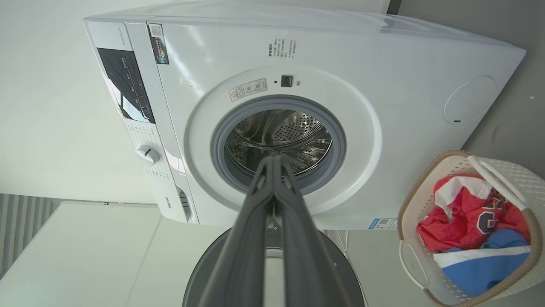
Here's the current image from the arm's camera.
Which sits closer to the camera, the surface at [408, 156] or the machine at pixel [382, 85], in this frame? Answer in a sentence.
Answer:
I'd say the machine at pixel [382, 85].
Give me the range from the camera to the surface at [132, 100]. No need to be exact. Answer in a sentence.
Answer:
It's about 449 mm away.
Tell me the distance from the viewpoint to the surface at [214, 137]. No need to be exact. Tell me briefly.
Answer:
Roughly 510 mm.
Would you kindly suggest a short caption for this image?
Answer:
Gripper facing a washing machine beside a laundry basket
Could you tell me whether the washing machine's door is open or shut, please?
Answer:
Open
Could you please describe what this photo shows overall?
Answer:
The photo, which appears turned on its side, shows a white front-loading appliance with a round opening and a metal drum inside. A light-coloured basket holding red, blue and white fabric items sits nearby. Dark gripper fingers reach into the view from the edge of the image.
